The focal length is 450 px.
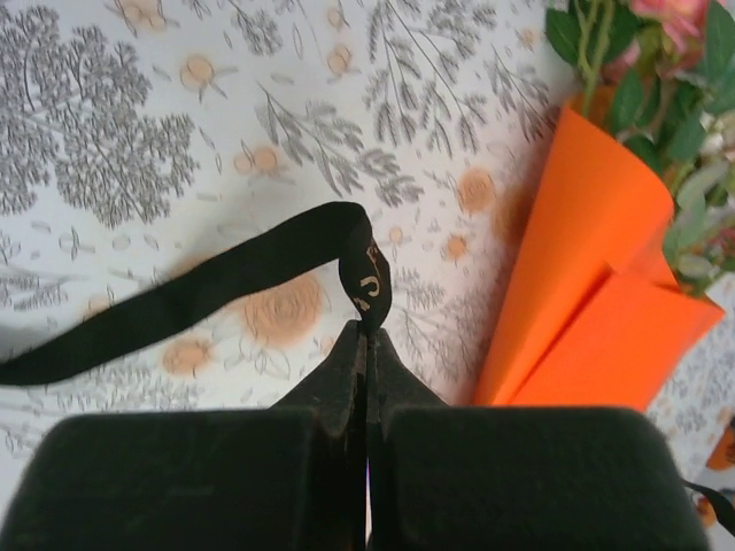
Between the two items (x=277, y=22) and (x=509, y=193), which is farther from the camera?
(x=509, y=193)

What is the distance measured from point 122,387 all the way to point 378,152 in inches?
7.01

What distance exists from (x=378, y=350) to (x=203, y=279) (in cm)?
13.3

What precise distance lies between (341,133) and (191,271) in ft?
0.339

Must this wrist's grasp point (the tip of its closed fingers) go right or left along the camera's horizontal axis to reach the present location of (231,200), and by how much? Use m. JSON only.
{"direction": "left", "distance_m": 0.065}

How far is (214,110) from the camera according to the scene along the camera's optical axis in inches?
7.95

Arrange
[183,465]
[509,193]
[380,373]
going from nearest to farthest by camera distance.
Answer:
1. [183,465]
2. [380,373]
3. [509,193]

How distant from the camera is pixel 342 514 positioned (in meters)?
0.060

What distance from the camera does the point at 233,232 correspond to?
0.222 m

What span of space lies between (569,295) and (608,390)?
0.161 meters

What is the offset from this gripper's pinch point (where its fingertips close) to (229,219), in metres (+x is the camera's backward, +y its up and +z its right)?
(-0.070, 0.046, -0.067)

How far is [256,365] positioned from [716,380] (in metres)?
0.630

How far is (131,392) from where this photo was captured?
0.219 meters

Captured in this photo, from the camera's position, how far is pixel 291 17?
0.206 m

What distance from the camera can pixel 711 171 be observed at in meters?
0.314

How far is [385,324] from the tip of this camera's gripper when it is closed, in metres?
0.137

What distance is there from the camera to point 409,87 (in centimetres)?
24.6

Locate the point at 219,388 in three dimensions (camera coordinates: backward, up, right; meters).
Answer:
(-0.242, -0.060, -0.077)

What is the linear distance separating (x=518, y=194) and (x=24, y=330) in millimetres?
291

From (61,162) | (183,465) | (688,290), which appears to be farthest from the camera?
(688,290)

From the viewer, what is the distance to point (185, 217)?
20.9cm

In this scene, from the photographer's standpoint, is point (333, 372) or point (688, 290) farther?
point (688, 290)

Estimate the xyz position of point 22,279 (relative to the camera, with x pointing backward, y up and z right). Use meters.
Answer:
(-0.184, -0.001, -0.141)

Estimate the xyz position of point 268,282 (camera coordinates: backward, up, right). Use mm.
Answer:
(-238, -3, -50)

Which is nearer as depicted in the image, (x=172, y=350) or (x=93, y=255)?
(x=93, y=255)

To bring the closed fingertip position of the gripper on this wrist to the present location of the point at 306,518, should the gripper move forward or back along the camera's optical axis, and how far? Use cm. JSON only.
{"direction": "back", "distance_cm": 11.2}

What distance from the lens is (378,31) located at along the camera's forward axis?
22.9cm
